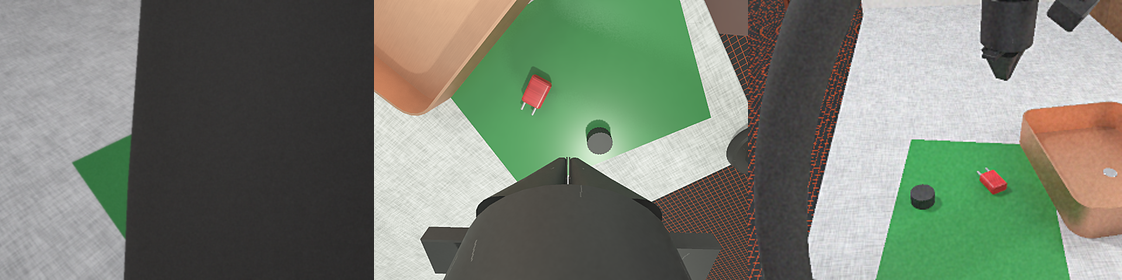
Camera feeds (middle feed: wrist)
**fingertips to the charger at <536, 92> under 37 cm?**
yes

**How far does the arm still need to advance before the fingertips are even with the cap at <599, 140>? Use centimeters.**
22.6 cm

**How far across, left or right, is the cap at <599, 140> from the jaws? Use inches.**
right 2.0 in

